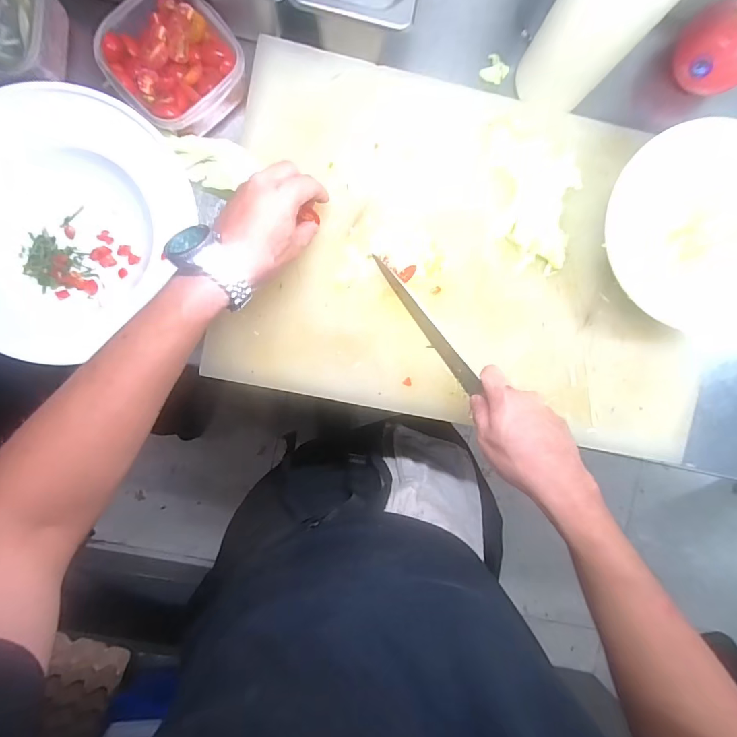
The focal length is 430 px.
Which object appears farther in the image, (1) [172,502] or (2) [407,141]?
(1) [172,502]

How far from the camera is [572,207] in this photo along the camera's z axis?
45.5 centimetres

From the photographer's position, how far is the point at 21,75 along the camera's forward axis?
0.393 m

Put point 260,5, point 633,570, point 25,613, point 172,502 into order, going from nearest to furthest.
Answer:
point 25,613
point 633,570
point 260,5
point 172,502

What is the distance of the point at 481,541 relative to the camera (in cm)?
52.4

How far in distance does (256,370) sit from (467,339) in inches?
9.14

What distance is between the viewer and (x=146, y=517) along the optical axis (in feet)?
4.315

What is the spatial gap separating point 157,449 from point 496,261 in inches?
48.79

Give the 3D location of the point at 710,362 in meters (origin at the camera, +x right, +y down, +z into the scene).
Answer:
(0.395, -0.007, 0.492)

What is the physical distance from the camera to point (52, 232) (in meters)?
0.438

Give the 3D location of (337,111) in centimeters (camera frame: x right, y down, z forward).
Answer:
(-3.2, -26.3, 43.5)

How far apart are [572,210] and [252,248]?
0.337 meters

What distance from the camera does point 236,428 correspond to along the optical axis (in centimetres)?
137.4

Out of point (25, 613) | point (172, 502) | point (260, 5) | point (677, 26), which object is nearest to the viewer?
point (25, 613)

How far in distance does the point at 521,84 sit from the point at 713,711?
56.4 centimetres

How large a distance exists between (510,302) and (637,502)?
1371 millimetres

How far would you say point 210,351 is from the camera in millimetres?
444

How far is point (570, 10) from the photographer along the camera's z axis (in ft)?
1.309

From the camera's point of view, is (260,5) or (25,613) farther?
(260,5)

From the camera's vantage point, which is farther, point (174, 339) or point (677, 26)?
point (677, 26)

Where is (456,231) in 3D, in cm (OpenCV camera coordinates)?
(9.3, -14.6, 45.3)

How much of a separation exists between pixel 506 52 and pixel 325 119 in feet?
0.713

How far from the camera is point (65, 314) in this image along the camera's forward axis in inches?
17.17
